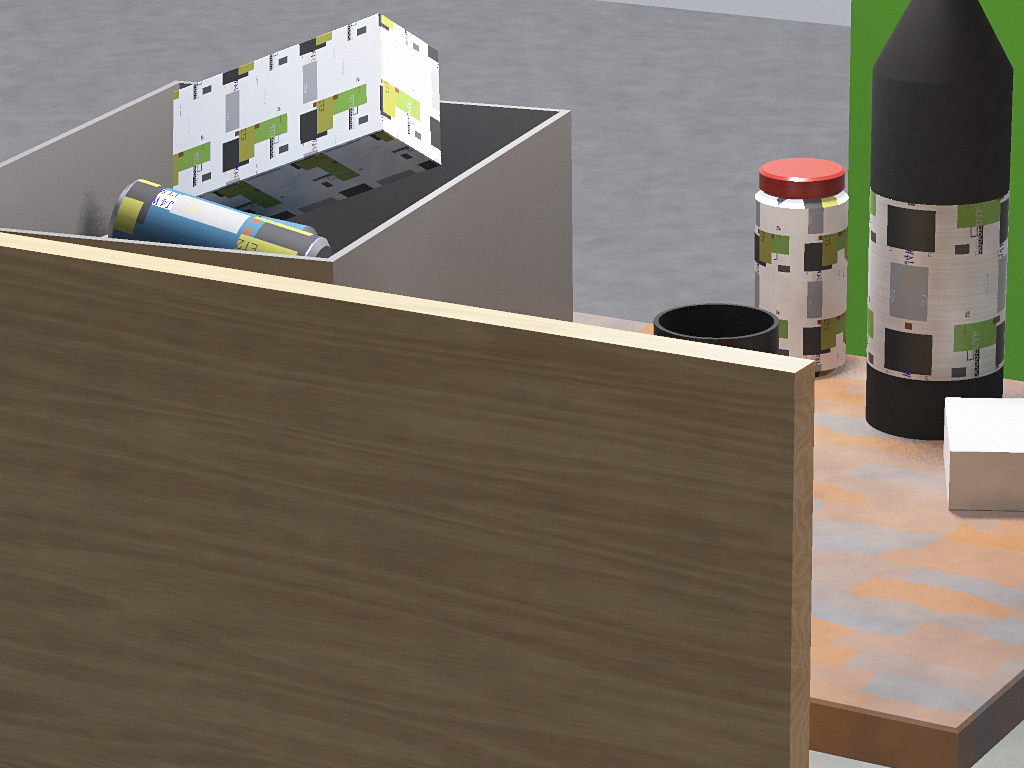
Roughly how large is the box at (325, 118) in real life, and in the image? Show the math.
True size ≈ 18.7 cm
Endpoints: (173, 172), (438, 79)
Size in pixels = √((438 − 173)² + (172 − 79)²) = 281 px
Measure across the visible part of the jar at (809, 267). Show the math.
True size ≈ 6.2 cm
Endpoints: (754, 266), (846, 268)
Size in pixels = √((846 − 754)² + (268 − 266)²) = 92 px
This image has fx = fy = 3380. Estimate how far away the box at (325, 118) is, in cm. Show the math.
Distance from the camera = focal length × true size / size in pixels = 3380 × 18.7 / 281 = 224.9 cm
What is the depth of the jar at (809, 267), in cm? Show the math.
Distance from the camera = focal length × true size / size in pixels = 3380 × 6.2 / 92 = 227.8 cm
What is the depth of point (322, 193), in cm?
221.4
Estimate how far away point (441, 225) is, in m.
2.102
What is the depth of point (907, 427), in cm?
216.0
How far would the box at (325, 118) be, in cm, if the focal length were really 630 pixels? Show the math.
Distance from the camera = focal length × true size / size in pixels = 630 × 18.7 / 281 = 41.9 cm
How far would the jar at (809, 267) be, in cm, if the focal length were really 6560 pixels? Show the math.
Distance from the camera = focal length × true size / size in pixels = 6560 × 6.2 / 92 = 442.1 cm
